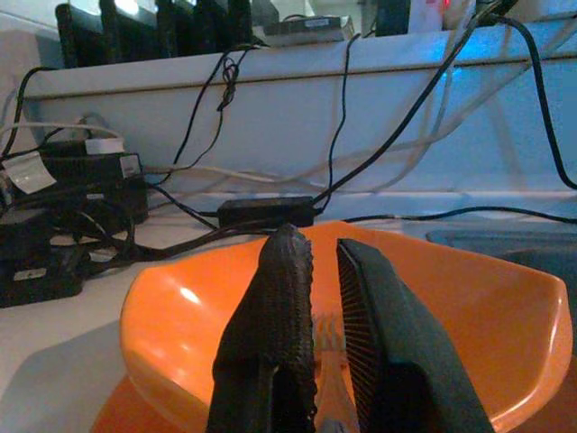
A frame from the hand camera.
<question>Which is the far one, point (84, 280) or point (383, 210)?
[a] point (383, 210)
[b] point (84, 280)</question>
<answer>a</answer>
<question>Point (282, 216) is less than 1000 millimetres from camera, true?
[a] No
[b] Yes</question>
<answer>b</answer>
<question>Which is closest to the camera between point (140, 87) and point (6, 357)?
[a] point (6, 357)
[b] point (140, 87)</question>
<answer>a</answer>
